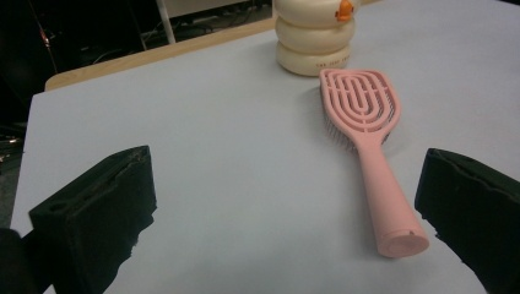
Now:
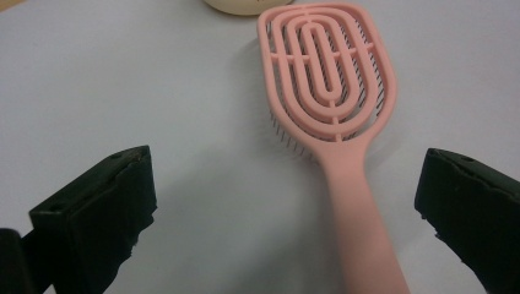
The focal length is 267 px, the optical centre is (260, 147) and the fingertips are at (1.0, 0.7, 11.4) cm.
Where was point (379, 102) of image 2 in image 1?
[391, 115]
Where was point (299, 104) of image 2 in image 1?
[344, 112]
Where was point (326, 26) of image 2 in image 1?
[360, 79]
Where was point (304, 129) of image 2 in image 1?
[346, 123]
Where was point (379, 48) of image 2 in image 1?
[391, 89]
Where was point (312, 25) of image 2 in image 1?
[351, 78]
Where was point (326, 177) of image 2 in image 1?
[358, 149]
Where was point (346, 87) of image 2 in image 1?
[371, 106]
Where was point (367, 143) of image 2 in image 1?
[382, 134]
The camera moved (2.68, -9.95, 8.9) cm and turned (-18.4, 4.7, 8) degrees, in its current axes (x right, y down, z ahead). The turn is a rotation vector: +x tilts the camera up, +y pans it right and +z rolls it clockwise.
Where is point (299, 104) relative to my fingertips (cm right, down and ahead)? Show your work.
Match in image 1: (344, 112)
Lens distortion: small
Corrected for the turn = (344, 112) rotated by (18.4, -4.7, -8) degrees = (316, 8)
Disparity in y = 8 - 104 = -96 px
Pixels from centre = 8 - 147 = -139 px
Depth = (focal length × move down - pixels from centre × move ahead) / disparity = (267 × (-9.95) - (-139) × 8.9) / (-96) = (-2656.65 - (-1237.1)) / (-96) = -1419.55 / (-96) = 14.8 cm
Right of the camera = (x - centre x) × depth / focal length = (299 - 260) × 14.8 / 267 = 2.2 cm
Down from the camera = (y - centre y) × depth / focal length = (104 - 147) × 14.8 / 267 = -2.4 cm
From the fingertips = (right, down, depth) - fingertips = (2.2, -2.4, 14.8) - (1.0, 0.7, 11.4) = (1.2, -3.1, 3.4) cm
Would closing now pinch that exact spot? no
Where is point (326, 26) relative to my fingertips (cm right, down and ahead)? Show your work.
Match in image 1: (360, 79)
Lens distortion: small
Corrected for the turn = (360, 79) rotated by (18.4, -4.7, -8) degrees = (331, -35)
Disparity in y = -35 - 26 = -61 px
Pixels from centre = -35 - 147 = -182 px
Depth = (focal length × move down - pixels from centre × move ahead) / disparity = (267 × (-9.95) - (-182) × 8.9) / (-61) = (-2656.65 - (-1619.8)) / (-61) = -1036.85 / (-61) = 17.0 cm
Right of the camera = (x - centre x) × depth / focal length = (326 - 260) × 17.0 / 267 = 4.2 cm
Down from the camera = (y - centre y) × depth / focal length = (26 - 147) × 17.0 / 267 = -7.7 cm
From the fingertips = (right, down, depth) - fingertips = (4.2, -7.7, 17.0) - (1.0, 0.7, 11.4) = (3.2, -8.4, 5.6) cm
Would closing now pinch that exact spot? no
